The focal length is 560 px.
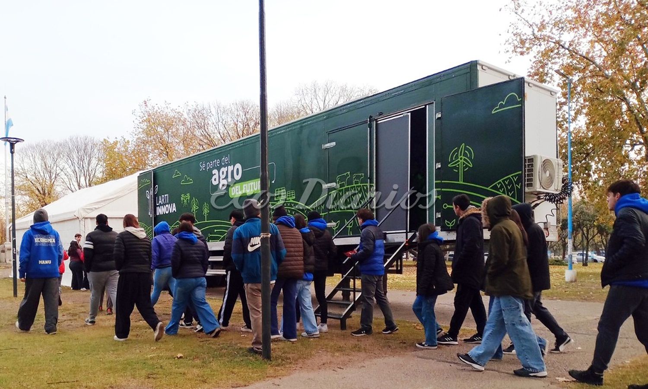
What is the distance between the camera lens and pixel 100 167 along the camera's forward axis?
51812mm

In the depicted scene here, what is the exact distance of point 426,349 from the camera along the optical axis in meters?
6.69

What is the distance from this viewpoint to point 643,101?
1727 centimetres

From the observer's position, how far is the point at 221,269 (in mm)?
13656

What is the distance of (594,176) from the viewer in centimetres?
2008

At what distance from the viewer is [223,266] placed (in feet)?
28.0

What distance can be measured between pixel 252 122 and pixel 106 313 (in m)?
31.9

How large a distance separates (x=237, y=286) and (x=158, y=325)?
134 centimetres

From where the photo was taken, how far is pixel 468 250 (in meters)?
6.44

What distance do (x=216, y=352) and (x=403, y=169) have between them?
403cm

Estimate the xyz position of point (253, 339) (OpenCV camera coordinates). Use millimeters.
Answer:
(-827, 1707, 6539)

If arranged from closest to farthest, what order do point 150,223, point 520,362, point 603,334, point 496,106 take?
point 603,334
point 520,362
point 496,106
point 150,223

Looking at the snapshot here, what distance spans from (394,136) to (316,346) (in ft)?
12.0

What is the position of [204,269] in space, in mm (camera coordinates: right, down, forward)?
(-1676, 1058, 7789)

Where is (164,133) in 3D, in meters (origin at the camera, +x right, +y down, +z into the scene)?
(-10.78, -4.11, 37.59)

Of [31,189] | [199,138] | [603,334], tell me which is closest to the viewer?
[603,334]

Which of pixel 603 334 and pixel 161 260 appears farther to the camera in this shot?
pixel 161 260

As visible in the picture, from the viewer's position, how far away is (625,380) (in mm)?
5047

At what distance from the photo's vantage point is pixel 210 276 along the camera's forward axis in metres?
15.2

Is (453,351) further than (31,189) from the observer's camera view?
No

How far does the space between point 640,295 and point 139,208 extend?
15.6 meters

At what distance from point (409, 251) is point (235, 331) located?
3500 mm
